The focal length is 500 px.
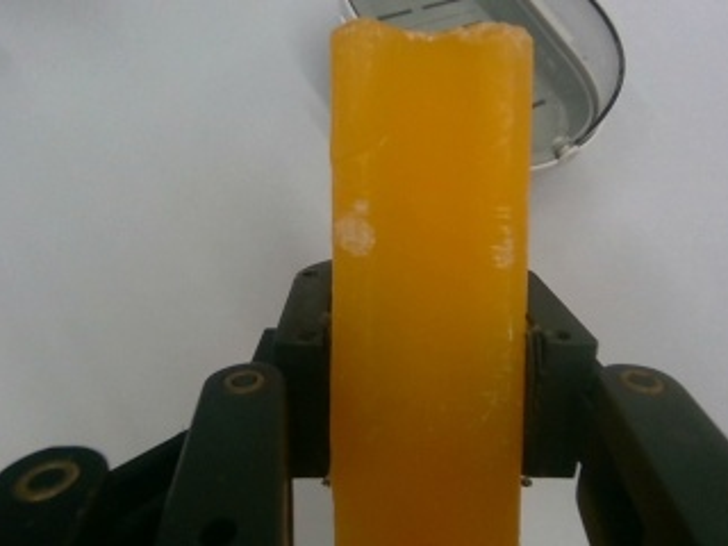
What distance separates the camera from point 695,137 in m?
0.244

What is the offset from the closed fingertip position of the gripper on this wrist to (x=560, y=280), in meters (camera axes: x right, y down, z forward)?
(0.081, -0.003, 0.114)

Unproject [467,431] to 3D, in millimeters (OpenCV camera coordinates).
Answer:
(16, 25, 77)

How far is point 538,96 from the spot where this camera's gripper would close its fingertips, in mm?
150

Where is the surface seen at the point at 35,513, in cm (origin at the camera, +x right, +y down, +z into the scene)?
(-3.4, 2.5, 5.2)

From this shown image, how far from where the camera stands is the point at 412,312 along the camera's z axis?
76mm

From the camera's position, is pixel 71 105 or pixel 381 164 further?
pixel 71 105

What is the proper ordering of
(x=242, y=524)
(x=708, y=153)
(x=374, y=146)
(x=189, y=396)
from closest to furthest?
(x=242, y=524), (x=374, y=146), (x=189, y=396), (x=708, y=153)

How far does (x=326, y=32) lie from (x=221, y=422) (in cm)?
24.4

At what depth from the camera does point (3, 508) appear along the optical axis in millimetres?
52

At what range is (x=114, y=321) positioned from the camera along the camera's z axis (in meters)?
0.224

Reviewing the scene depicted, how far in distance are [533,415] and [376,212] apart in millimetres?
40

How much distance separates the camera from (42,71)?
25.5 centimetres

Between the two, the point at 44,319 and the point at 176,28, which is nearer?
the point at 44,319

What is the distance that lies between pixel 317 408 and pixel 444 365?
21mm

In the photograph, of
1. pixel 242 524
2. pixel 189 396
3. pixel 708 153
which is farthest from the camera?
pixel 708 153

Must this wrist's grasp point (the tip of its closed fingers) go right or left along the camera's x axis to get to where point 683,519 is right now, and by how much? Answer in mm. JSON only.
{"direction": "right", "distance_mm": 21}

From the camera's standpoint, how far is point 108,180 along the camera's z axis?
24.1cm

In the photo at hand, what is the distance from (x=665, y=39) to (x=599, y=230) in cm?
11.7

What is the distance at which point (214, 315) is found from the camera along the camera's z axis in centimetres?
22.4

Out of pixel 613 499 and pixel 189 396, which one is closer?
pixel 613 499

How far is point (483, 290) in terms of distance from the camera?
0.076 meters

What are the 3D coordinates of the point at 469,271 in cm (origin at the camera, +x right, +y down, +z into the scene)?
(1.6, 0.0, 7.5)

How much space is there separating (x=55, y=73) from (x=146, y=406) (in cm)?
17.7

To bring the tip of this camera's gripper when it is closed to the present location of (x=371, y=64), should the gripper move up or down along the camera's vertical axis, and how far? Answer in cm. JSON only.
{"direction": "up", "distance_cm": 3.8}

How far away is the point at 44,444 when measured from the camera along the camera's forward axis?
0.212 meters

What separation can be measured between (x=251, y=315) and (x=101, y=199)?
94 mm
